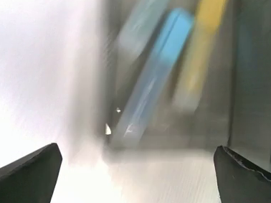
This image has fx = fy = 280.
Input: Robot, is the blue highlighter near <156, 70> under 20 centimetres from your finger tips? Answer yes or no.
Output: yes
